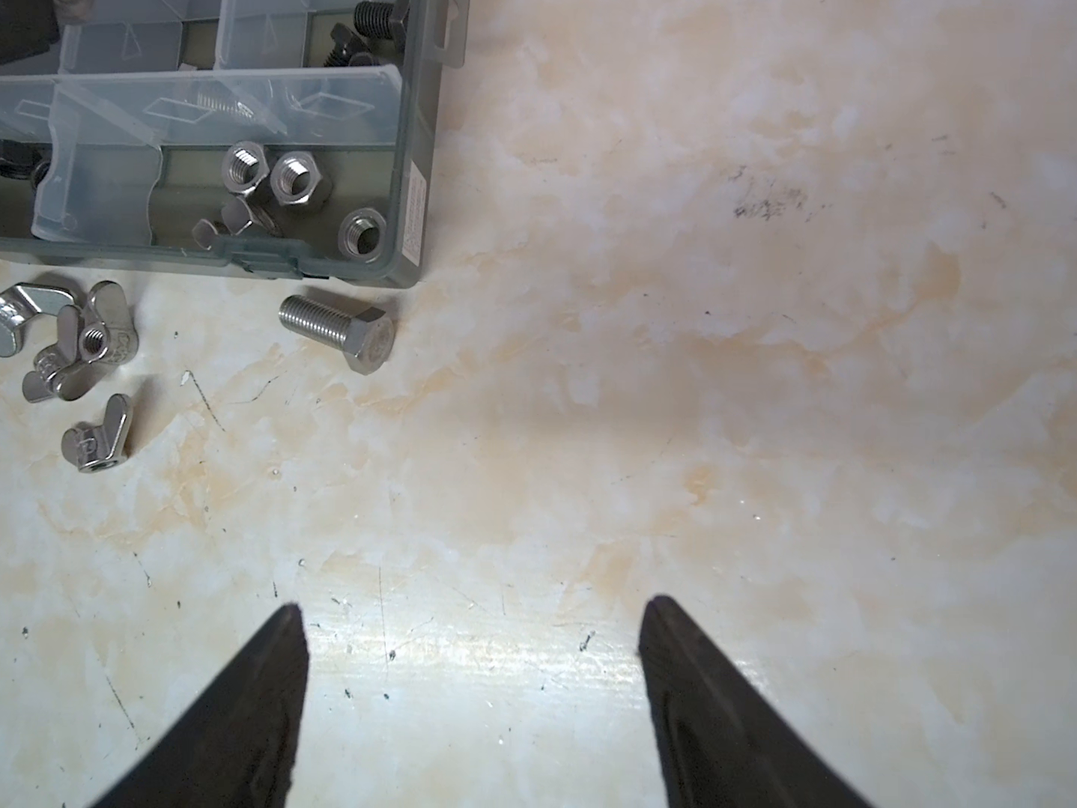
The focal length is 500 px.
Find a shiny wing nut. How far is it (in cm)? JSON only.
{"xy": [91, 445], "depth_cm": 23.6}
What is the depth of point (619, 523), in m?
0.204
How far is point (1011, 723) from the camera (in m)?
0.173
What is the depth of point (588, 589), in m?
0.203
